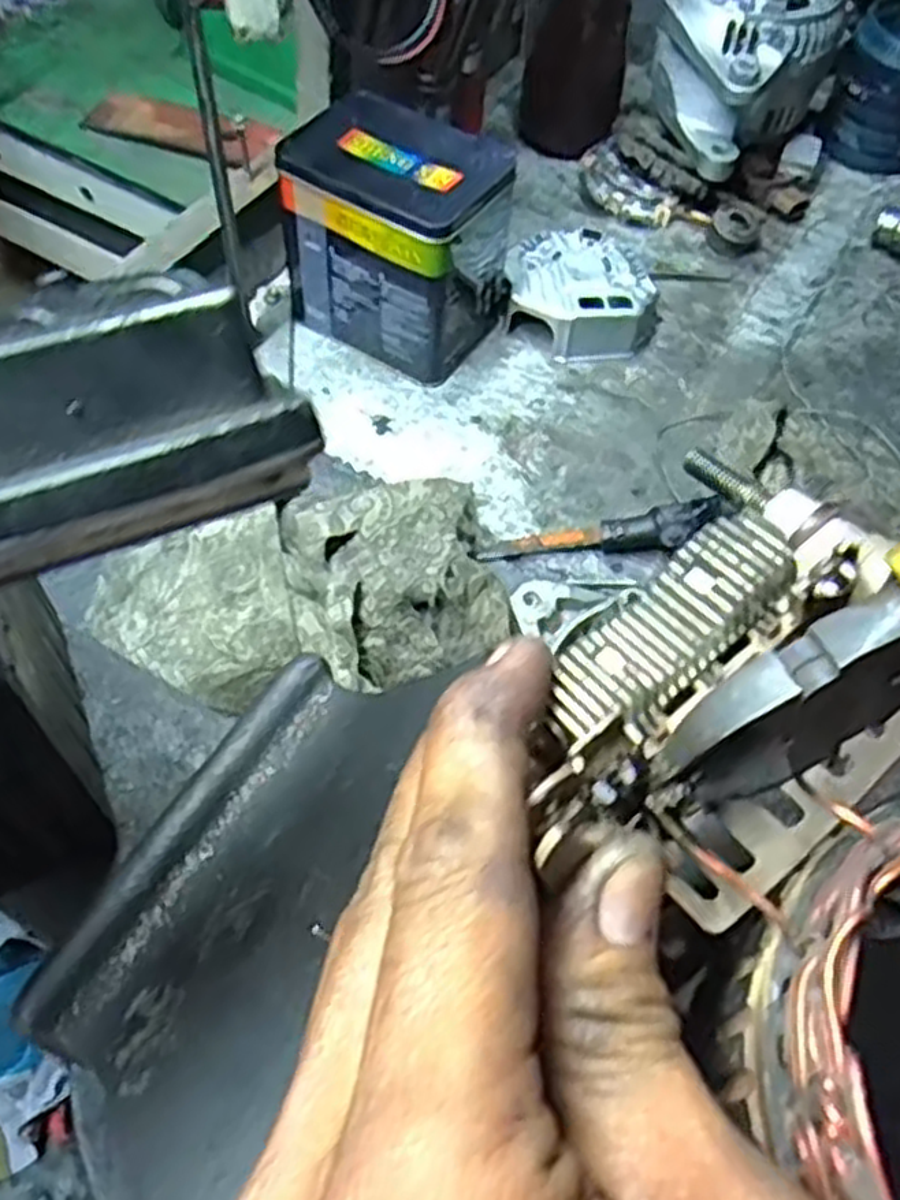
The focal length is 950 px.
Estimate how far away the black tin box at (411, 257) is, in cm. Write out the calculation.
Endpoints: (396, 103), (396, 370)
Physical size ≈ 17.5 cm
Size in the image = 370 − 103 = 267 px
Depth = focal length × physical size / size in the image = 950 × 17.5 / 267 = 62.3 cm
